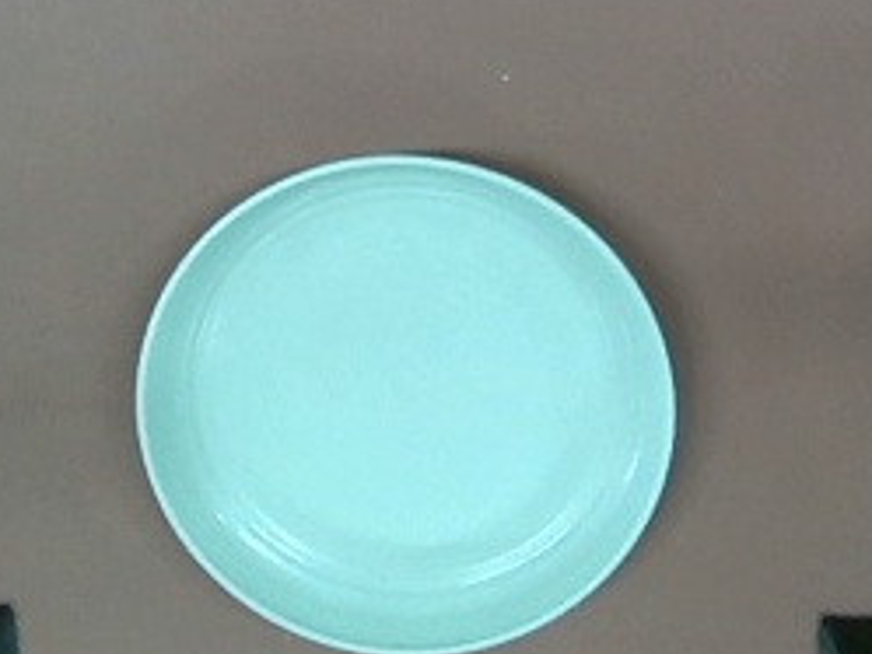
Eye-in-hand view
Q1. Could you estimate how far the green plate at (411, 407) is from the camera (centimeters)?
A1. 52.2

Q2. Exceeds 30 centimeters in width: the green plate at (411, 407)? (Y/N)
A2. N

